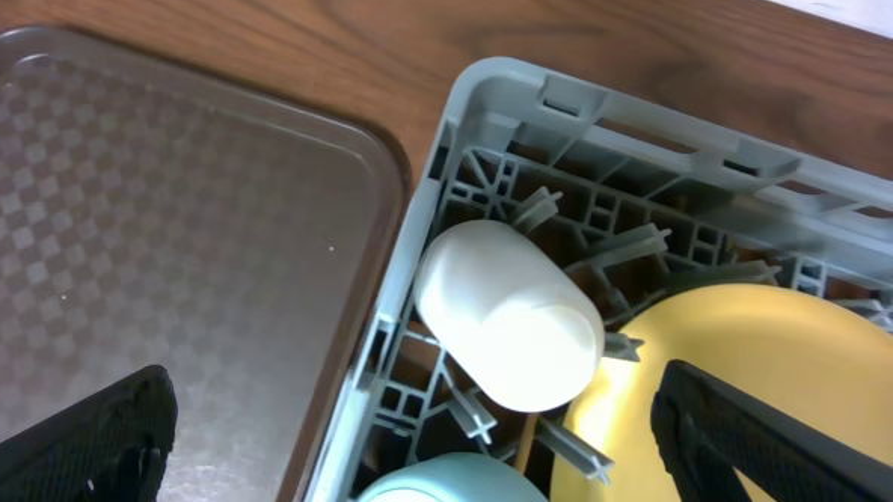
What distance along the pointing axis separates the jaws from the yellow plate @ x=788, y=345? Answer in a sentence.
The along-axis distance from the fingertips to the yellow plate works out to 3.5 in.
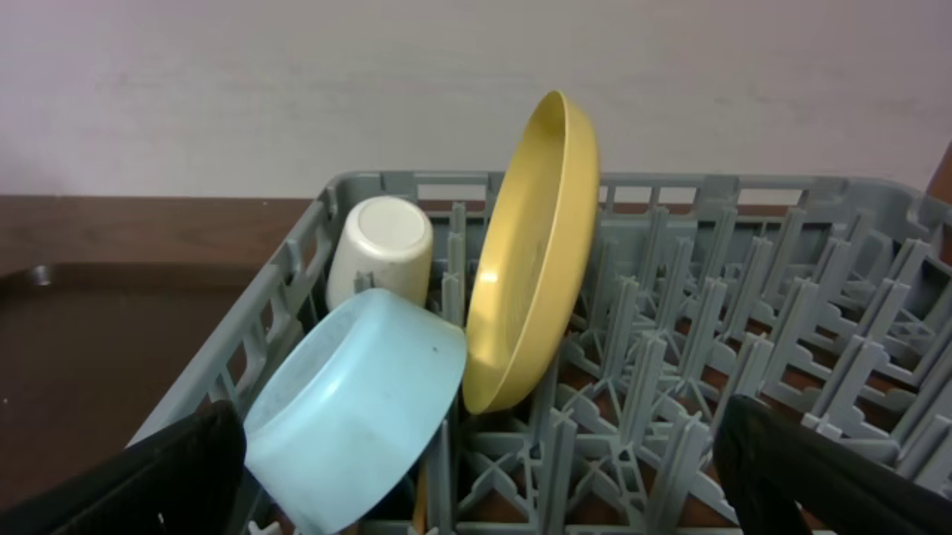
What distance along the pointing axis separates the jaws from the yellow plate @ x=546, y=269? Answer in a sentence.
The along-axis distance from the fingertips to the yellow plate works out to 4.0 in.
